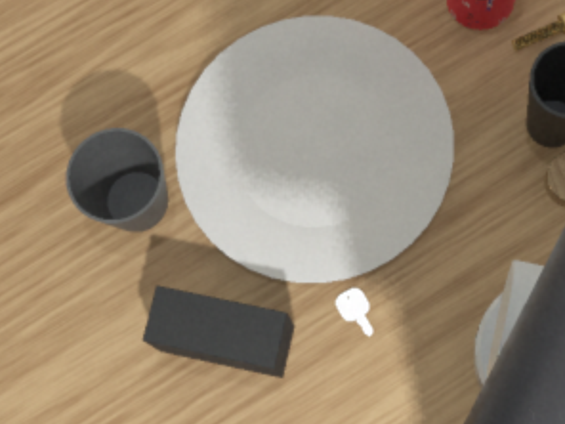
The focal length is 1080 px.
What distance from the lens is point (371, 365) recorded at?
977 mm

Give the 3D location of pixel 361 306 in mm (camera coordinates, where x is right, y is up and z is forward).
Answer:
(73, -87, 988)

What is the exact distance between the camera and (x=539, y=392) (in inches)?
16.89

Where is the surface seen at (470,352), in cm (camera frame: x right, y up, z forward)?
(17.1, -12.8, 97.1)

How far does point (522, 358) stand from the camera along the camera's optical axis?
17.43 inches

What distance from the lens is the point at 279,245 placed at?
100.3 centimetres

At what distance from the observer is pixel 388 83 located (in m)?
1.035

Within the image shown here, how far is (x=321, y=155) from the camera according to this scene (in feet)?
3.376

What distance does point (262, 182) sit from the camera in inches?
40.47

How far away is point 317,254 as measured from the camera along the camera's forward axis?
0.997 m

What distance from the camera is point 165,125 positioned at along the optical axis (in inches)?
41.61

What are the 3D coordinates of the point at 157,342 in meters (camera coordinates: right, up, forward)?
(-0.108, -0.112, 0.923)
